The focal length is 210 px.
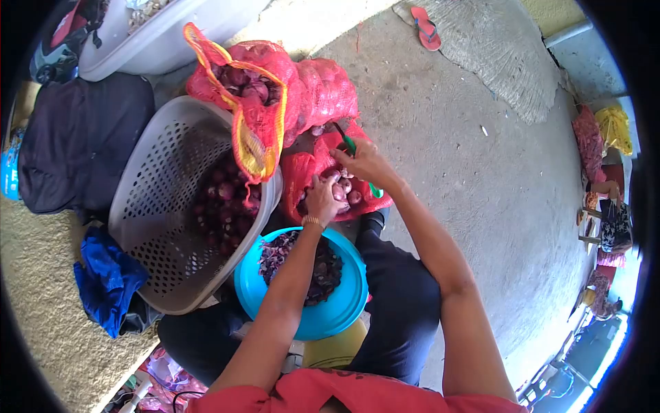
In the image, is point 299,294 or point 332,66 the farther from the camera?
point 332,66

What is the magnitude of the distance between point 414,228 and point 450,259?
0.249 feet

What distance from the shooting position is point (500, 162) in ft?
2.36

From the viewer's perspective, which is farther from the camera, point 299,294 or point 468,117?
point 468,117

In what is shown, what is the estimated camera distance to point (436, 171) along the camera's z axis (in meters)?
0.72

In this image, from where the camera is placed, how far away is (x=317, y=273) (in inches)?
27.68

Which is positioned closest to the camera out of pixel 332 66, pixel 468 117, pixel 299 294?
pixel 299 294

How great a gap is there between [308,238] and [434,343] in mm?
307

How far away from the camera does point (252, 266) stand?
63.2 cm

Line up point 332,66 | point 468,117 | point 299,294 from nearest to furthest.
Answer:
point 299,294, point 332,66, point 468,117

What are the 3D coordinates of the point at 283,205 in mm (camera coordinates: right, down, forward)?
(-129, -6, 701)

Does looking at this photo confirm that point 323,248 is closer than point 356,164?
No

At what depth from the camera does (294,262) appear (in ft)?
1.22

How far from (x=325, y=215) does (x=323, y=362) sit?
41.0 centimetres

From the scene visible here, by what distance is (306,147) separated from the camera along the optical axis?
2.280 feet

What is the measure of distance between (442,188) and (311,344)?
2.455ft

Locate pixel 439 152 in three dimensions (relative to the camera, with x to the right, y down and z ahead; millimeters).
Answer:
(453, -209, 710)

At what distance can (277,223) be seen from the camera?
0.73 meters

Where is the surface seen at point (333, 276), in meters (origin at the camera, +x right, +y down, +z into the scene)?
(0.039, 0.242, 0.720)

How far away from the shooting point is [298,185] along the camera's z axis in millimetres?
642

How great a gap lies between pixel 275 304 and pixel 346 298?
1.281 ft

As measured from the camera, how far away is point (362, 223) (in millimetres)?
701

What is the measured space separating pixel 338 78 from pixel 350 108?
124 mm
